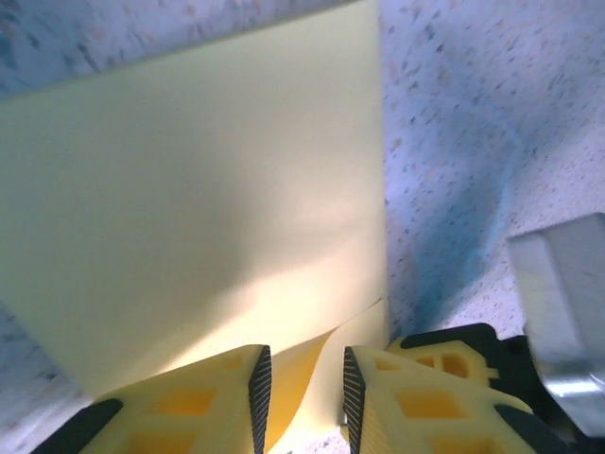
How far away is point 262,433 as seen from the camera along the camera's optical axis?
84 millimetres

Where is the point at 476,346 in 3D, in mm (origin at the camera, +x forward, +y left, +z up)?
(141, -67, -46)

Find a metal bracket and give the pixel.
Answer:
(562, 312)

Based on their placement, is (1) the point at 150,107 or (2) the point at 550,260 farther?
(2) the point at 550,260

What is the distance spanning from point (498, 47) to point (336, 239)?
0.298ft

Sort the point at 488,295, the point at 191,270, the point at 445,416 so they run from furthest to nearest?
the point at 488,295
the point at 191,270
the point at 445,416

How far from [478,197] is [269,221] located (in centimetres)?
11.2

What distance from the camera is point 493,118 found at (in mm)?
146

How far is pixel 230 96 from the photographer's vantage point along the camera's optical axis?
0.254ft

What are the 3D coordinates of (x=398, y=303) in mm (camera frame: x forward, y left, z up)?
(157, -41, -33)

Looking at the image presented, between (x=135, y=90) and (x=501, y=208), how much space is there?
0.581 ft

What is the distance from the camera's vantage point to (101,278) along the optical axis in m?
0.08

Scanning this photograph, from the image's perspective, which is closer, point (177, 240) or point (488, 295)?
point (177, 240)

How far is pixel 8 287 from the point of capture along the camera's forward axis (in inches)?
2.60

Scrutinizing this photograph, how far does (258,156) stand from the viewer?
0.09 meters

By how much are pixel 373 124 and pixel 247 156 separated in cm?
4.2

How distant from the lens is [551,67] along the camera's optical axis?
0.522ft

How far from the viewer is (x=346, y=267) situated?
0.407 ft
